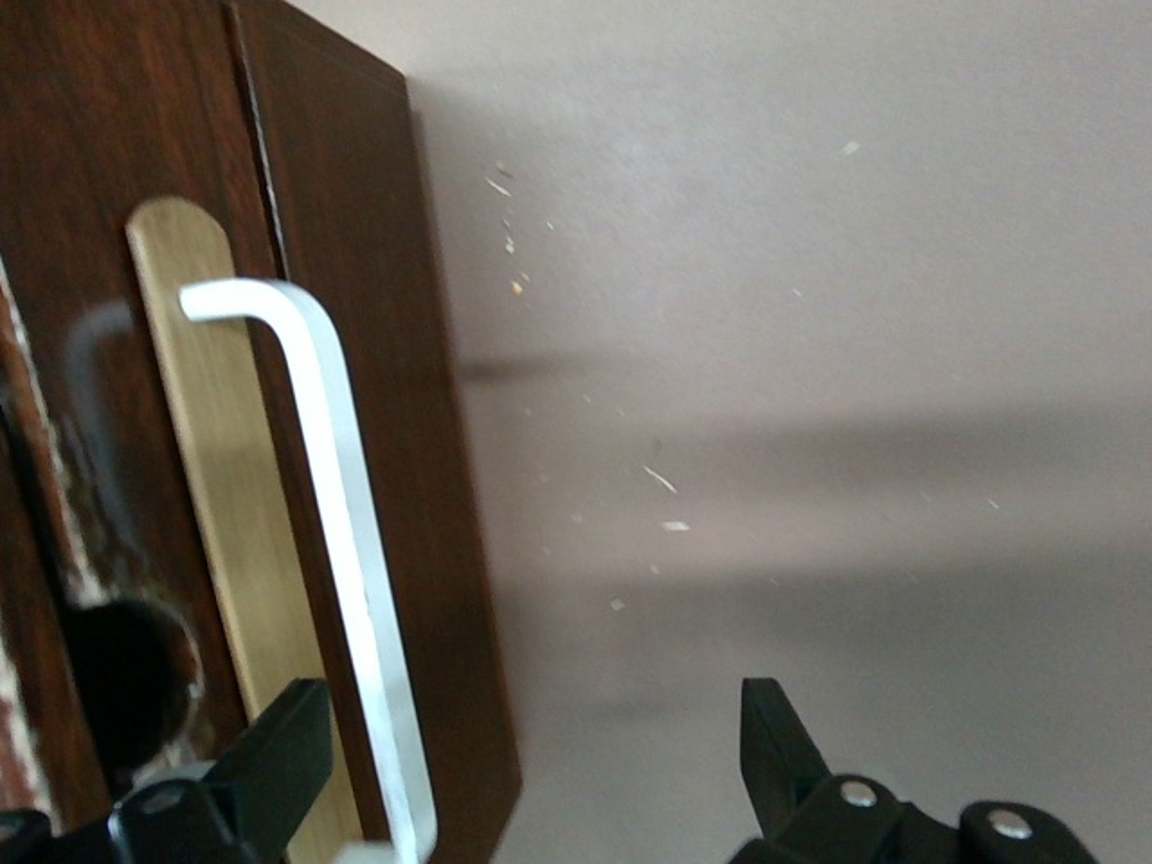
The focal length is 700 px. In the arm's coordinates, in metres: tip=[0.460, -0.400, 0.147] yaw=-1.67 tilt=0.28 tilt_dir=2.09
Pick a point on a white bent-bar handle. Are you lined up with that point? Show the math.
White bent-bar handle: at (285, 306)
Where the gripper would land: (637, 495)
Gap right in the picture ≈ -0.058 m
Gap up in the picture ≈ 0.092 m
Picture right, in the arm's axes = (cos(yaw), sin(yaw)) = (cos(-1.67), sin(-1.67)) = (-0.099, -0.995)
Picture up, in the arm's axes = (-sin(yaw), cos(yaw)) = (0.995, -0.099)
Move = gap right · picture right + gap up · picture up = -0.058 · (-0.099, -0.995) + 0.092 · (0.995, -0.099) = (0.097, 0.049) m
Goal = tip + move = (0.460, -0.400) + (0.097, 0.049) = (0.557, -0.351) m
Length of the move = √(0.097² + 0.049²) = 0.109 m
Lined up (within 0.02 m)? 0.109 ≥ 0.02, so no
